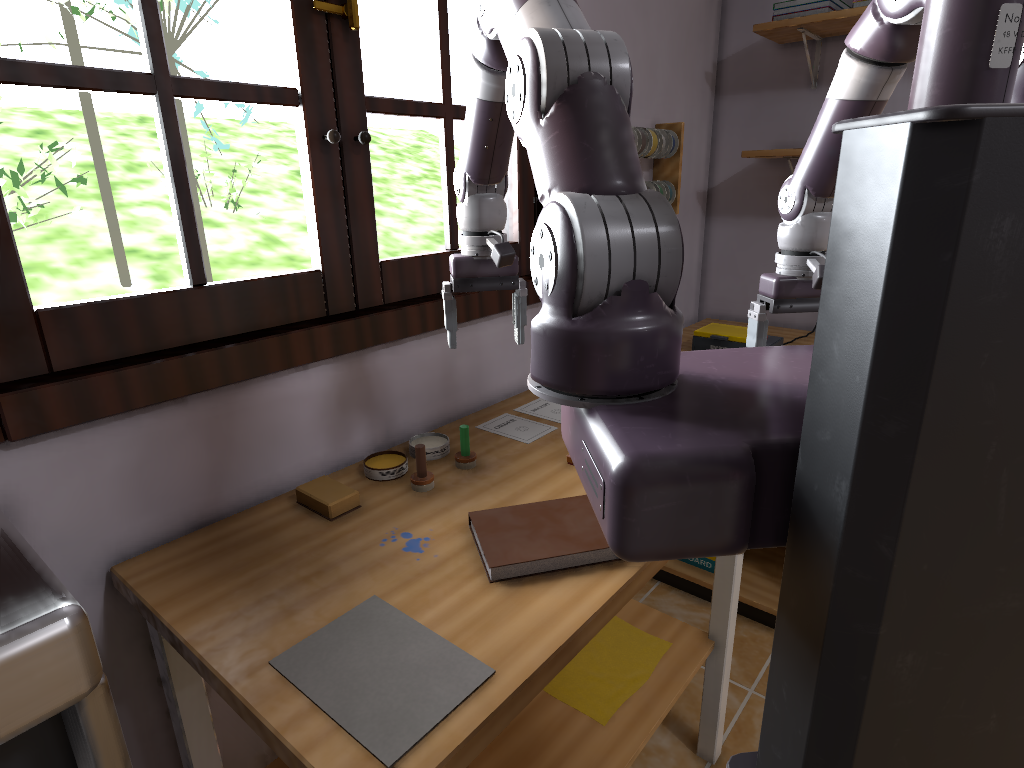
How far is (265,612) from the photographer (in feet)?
2.560

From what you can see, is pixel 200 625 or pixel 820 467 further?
pixel 200 625

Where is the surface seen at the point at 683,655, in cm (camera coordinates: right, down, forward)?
(37.1, 58.7, 133.3)

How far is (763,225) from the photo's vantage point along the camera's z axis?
6.966 feet

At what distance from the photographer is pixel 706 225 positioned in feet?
7.380

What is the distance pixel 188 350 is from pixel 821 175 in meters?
0.905

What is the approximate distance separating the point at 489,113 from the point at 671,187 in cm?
122.8

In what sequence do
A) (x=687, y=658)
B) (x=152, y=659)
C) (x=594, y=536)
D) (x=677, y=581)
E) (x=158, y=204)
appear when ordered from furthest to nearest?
(x=158, y=204) → (x=677, y=581) → (x=687, y=658) → (x=152, y=659) → (x=594, y=536)

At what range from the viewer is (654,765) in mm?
1470

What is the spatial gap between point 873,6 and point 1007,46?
0.381 metres

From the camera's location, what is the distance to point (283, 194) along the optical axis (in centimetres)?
660.9

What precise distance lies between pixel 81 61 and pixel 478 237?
4439 millimetres

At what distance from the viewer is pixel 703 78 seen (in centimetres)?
202.9

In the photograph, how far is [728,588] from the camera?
51.72 inches

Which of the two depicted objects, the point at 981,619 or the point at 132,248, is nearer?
the point at 981,619

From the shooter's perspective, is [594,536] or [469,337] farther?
[469,337]

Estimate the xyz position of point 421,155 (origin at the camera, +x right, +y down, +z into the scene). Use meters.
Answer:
(-1.398, -3.530, 9.520)

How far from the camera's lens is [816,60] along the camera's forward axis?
6.220 ft

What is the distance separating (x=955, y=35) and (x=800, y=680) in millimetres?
392

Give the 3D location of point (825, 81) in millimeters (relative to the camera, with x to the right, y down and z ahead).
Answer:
(966, -932, 1899)

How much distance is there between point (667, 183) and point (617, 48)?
1416 millimetres

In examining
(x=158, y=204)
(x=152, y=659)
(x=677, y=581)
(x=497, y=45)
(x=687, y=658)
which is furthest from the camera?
(x=158, y=204)

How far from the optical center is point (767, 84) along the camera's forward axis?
2.004 meters
